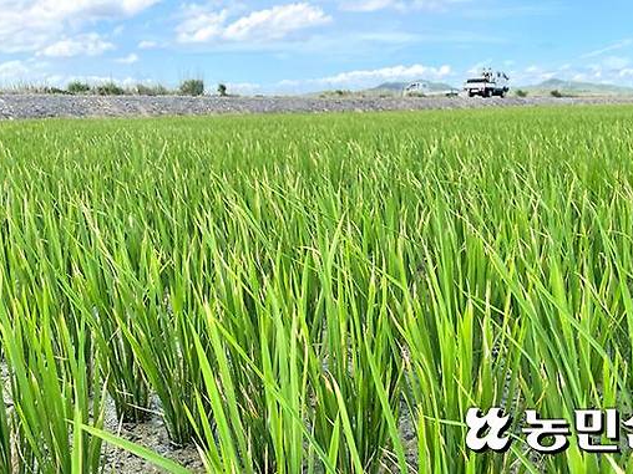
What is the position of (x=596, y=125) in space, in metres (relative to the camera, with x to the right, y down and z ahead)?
(2.27, -0.91, 5.60)

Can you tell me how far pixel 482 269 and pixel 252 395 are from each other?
404 mm

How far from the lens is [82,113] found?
14.0 meters

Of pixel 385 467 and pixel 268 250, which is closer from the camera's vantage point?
pixel 385 467

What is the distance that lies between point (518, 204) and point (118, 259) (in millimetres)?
767

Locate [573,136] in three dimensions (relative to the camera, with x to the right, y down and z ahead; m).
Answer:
(1.44, -0.56, 3.85)

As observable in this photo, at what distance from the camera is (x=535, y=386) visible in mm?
785

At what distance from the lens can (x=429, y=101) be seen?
22.5m

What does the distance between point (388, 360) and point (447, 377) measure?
27 centimetres

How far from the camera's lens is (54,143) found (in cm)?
414

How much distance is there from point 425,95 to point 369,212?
101 feet

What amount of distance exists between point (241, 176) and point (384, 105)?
1834 centimetres

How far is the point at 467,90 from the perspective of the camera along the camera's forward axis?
32798mm

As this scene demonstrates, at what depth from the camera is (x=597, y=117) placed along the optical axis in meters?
7.61

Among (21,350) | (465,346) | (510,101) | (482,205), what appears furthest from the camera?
(510,101)

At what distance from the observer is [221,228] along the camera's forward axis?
168 cm

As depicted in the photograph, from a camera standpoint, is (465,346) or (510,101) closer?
(465,346)

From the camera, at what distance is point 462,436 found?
66 cm

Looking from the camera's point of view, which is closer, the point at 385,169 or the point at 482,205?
the point at 482,205

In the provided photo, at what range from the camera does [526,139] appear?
11.1ft

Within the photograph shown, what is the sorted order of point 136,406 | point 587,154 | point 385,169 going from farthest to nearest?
point 587,154 → point 385,169 → point 136,406

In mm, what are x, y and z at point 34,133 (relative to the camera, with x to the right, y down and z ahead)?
(-2187, -802, 5447)

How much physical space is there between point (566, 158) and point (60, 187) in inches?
70.1
